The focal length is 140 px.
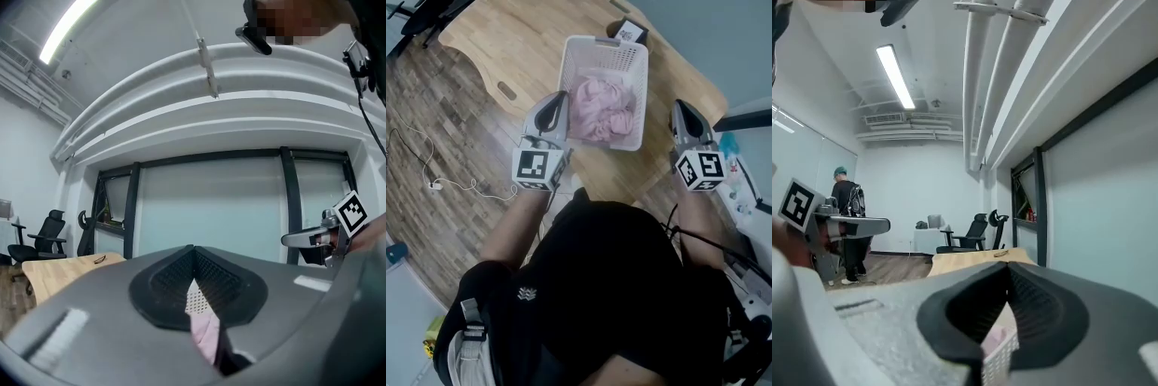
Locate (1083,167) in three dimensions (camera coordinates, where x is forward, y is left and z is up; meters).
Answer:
(0.787, -0.864, 0.198)

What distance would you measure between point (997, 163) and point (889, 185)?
107.21 inches

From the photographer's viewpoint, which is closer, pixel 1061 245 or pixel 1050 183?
pixel 1061 245

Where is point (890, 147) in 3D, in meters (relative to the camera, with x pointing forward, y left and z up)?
(3.643, 1.995, 1.156)

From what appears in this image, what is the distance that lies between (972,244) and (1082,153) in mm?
2028

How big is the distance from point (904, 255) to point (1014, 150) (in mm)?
3455

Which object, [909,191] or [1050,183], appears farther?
[909,191]

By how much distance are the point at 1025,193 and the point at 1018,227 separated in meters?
0.612

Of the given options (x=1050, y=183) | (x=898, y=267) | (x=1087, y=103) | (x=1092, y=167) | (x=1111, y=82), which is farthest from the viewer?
(x=898, y=267)

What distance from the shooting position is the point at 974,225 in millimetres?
2644

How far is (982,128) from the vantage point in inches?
60.09

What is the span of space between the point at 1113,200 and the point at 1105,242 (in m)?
0.288

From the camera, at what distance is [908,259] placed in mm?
3189

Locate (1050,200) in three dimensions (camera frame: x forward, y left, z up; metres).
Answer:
(1.257, -0.863, -0.086)

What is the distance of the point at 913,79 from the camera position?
228.6cm

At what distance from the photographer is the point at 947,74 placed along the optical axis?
7.017 ft

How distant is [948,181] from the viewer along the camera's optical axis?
352.7 centimetres

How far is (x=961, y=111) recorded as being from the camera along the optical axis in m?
3.146

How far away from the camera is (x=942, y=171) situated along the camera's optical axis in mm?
3554

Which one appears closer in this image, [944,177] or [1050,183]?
[1050,183]

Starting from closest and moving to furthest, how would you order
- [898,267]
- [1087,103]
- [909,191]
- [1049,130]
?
1. [1087,103]
2. [1049,130]
3. [898,267]
4. [909,191]

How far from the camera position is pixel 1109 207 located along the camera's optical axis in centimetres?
56.5

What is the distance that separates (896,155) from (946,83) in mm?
2144
